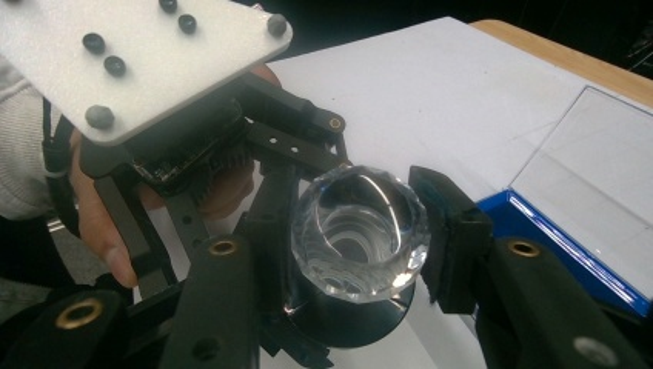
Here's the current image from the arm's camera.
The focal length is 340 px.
| depth reading for the surface at (157, 271) (centimeters) | 11.9 |
| farther-by the surface at (311, 100) vs the surface at (570, 220) (centimeters) | 13.4 |
| the surface at (552, 108) range from camera (centimeters) | 34.7 |
| the surface at (359, 136) to the surface at (570, 220) straight line (centimeters) | 18.7 |
| camera range to the surface at (359, 136) (centimeters) | 33.2 |
| the surface at (91, 169) depth (from camera) (centimeters) | 12.2 |
| measured distance the surface at (609, 42) to the surface at (91, 169) (centimeters) | 170.0 |
